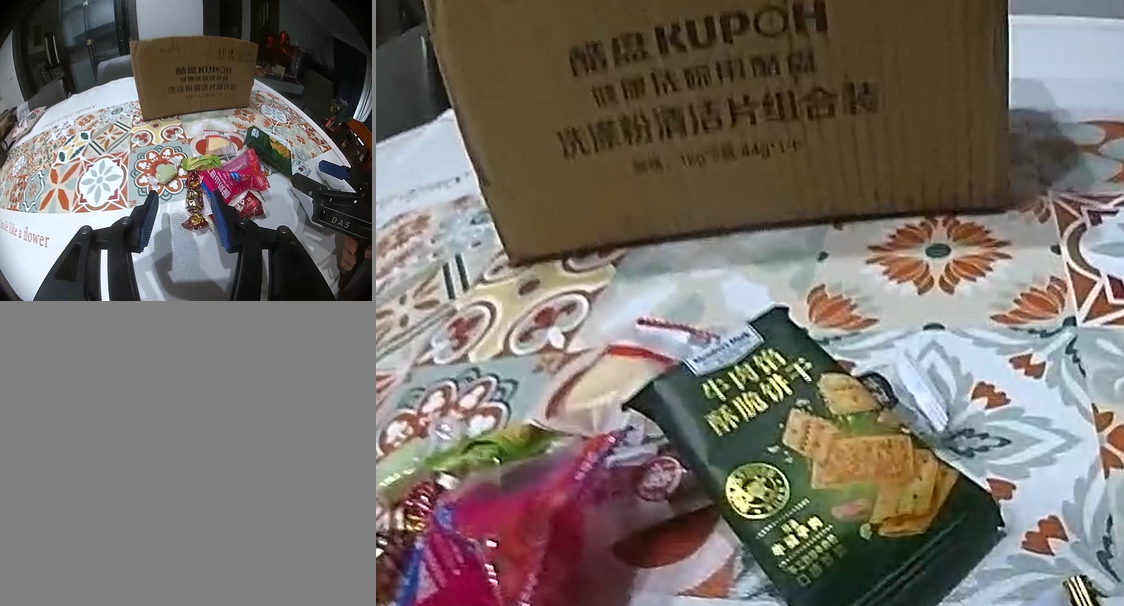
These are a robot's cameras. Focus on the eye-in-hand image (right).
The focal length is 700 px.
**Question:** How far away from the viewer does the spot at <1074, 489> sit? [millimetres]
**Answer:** 152 mm or so.

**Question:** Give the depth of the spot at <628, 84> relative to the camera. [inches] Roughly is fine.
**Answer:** About 10 in from the camera.

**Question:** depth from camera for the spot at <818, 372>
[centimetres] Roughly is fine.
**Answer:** 17 cm from the camera.

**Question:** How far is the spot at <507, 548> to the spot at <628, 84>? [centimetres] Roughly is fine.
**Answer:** Roughly 18 cm in a straight line.

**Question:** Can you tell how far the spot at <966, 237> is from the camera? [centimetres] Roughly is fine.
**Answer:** About 26 cm from the camera.

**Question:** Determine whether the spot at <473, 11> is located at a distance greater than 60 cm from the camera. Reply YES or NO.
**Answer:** NO.

